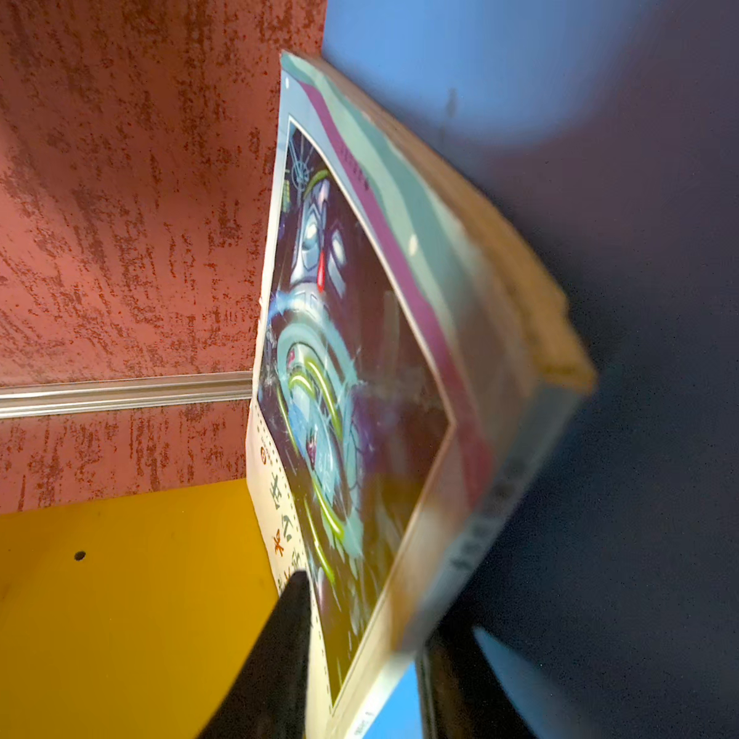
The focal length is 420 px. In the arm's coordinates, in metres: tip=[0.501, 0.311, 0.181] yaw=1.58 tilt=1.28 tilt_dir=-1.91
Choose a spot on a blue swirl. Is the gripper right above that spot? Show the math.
Blue swirl: at (350, 383)
Spot straight below the gripper: (387, 589)
Error right in the picture ≈ -0.031 m
Error up in the picture ≈ 0.040 m
Picture right, in the arm's axes = (cos(yaw), sin(yaw)) = (cos(1.58), sin(1.58)) = (-0.009, 1.000)
Picture up, in the arm's axes = (-sin(yaw), cos(yaw)) = (-1.000, -0.009)
Move = error right · picture right + error up · picture up = -0.031 · (-0.009, 1.000) + 0.040 · (-1.000, -0.009) = (-0.040, -0.031) m
Goal = tip + move = (0.501, 0.311) + (-0.040, -0.031) = (0.461, 0.280) m
Length of the move = √((-0.040)² + (-0.031)²) = 0.051 m
Lined up (within 0.02 m)? 0.051 ≥ 0.02, so no
